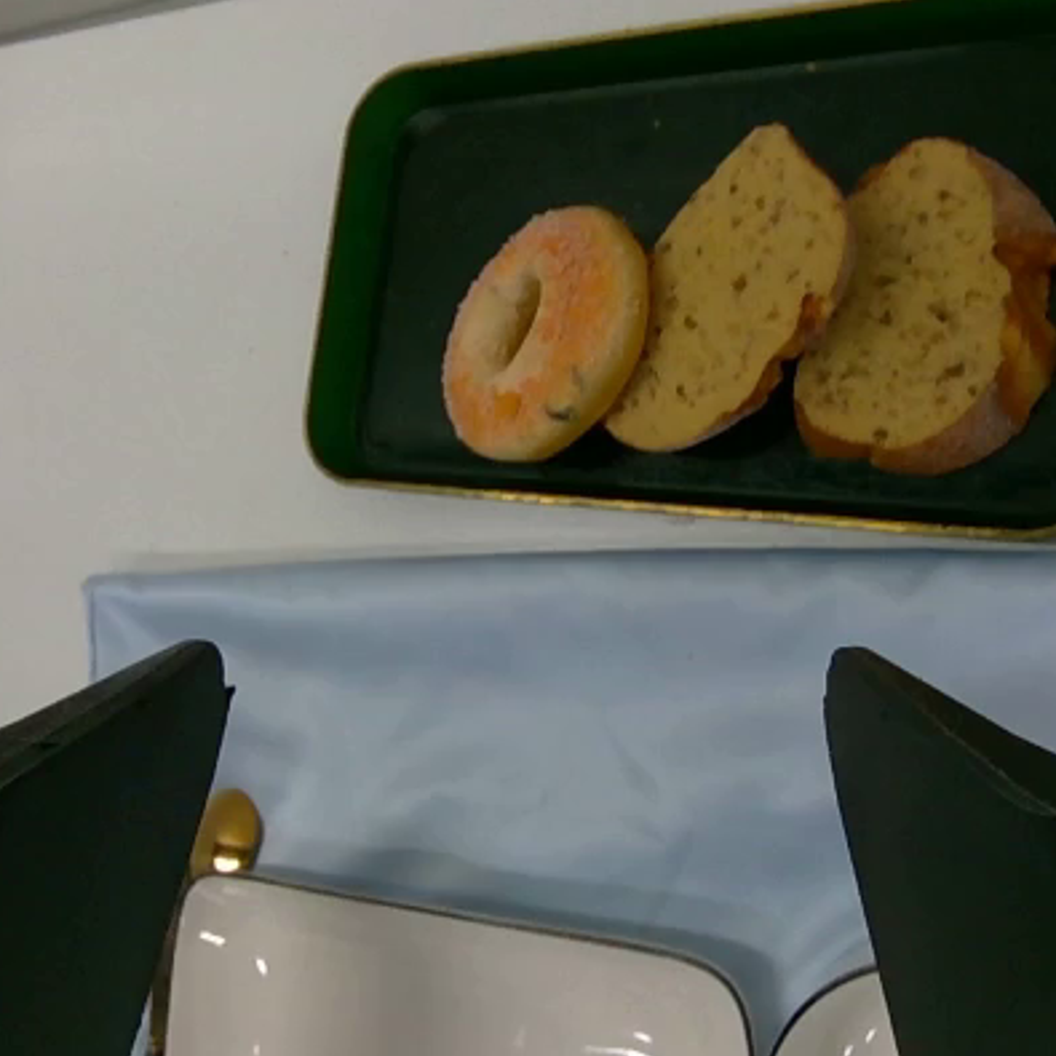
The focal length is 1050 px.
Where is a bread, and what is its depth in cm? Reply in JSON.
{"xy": [755, 260], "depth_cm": 33.4}
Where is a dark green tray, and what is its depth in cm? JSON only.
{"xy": [1046, 73], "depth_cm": 34.6}
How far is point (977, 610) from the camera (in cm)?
32.1
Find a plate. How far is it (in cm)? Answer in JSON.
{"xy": [356, 1038], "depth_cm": 41.1}
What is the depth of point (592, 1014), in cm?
36.0
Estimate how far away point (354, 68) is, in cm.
48.9
